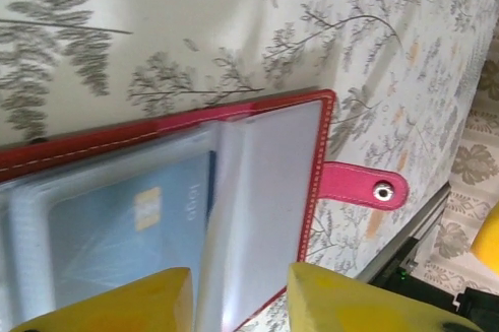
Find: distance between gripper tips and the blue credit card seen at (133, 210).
roughly 3.1 centimeters

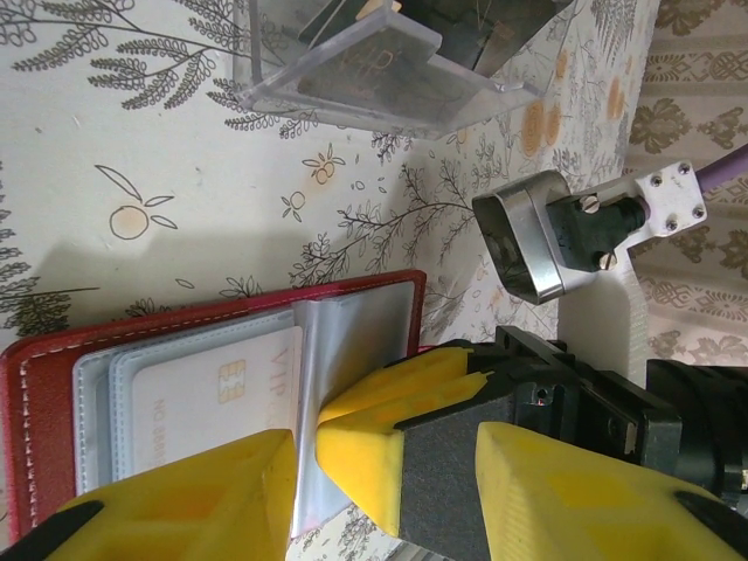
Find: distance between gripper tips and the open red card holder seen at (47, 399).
roughly 7.0 centimeters

